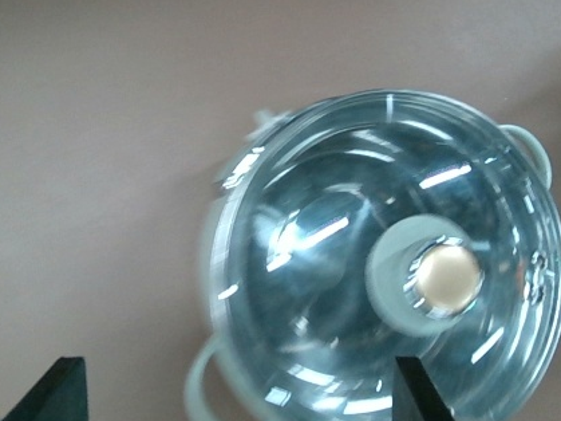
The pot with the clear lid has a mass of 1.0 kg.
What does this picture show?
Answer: A pot with a clear lid sits on a plain brownish surface, with two dark gripper fingers at the bottom edge of the view.
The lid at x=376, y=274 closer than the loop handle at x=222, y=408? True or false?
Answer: True.
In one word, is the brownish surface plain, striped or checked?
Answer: Plain
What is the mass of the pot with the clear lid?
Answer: 1.0 kg
